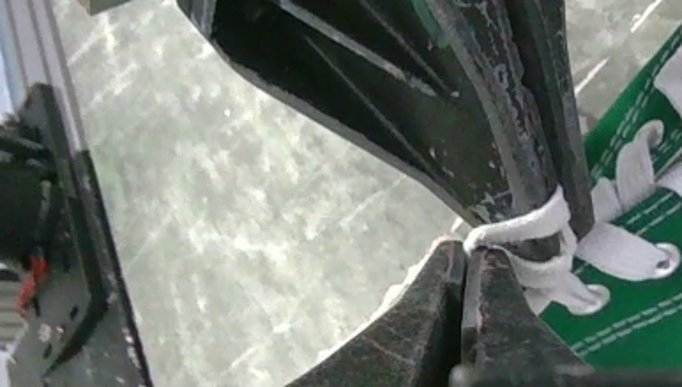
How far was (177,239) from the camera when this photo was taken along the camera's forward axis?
416 mm

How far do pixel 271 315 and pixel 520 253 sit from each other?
0.704ft

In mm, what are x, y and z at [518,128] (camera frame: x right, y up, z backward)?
(30, 11, -128)

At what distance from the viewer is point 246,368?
354mm

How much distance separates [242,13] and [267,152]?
21.6 centimetres

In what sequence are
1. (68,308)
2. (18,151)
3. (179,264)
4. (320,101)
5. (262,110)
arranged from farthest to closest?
(18,151), (68,308), (179,264), (262,110), (320,101)

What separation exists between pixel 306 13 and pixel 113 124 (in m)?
0.379

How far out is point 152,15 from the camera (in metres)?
0.484

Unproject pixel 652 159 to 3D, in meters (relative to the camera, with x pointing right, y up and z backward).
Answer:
(0.069, 0.007, -0.160)

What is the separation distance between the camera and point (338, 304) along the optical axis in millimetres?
314

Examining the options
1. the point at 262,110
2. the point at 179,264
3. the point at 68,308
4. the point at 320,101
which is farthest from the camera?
the point at 68,308

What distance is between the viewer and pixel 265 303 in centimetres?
35.1

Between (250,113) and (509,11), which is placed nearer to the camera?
(509,11)

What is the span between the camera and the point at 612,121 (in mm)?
177

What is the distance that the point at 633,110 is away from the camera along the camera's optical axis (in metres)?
0.169

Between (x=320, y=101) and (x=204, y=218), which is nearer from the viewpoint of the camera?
(x=320, y=101)

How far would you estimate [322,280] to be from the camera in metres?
0.324

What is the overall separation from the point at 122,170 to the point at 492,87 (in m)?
0.385

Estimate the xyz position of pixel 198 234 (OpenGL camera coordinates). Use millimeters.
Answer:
(-68, -20, -403)

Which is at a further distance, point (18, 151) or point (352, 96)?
point (18, 151)

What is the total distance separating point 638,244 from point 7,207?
0.419 meters

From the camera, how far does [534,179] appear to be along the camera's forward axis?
0.133 metres

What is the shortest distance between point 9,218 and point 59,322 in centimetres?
6.8
